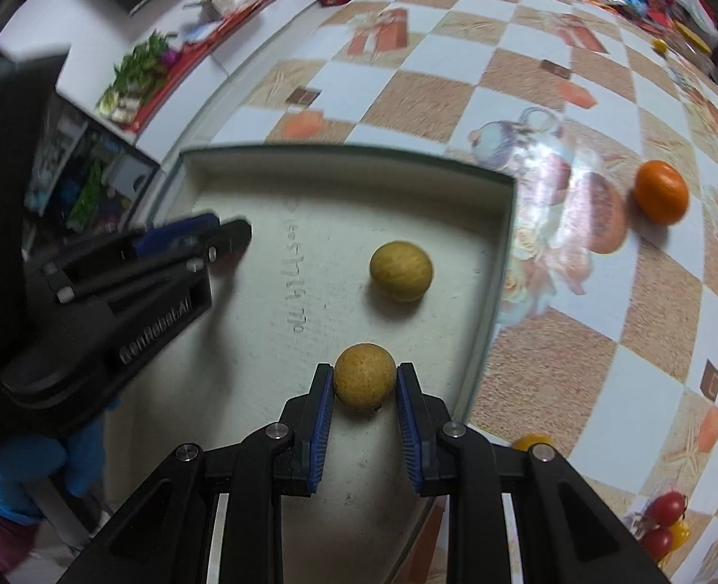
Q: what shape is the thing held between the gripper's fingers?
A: it's round, like a little ball.
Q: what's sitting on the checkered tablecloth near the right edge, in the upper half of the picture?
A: a small orange citrus fruit
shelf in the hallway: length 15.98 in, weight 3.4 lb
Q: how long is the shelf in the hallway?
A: 15.98 in
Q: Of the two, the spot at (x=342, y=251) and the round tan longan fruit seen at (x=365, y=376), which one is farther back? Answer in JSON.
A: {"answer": "spot at (x=342, y=251)"}
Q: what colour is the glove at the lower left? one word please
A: blue
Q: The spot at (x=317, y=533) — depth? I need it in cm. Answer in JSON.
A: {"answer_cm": 12.2}
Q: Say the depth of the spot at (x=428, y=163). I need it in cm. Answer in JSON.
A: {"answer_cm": 12.2}
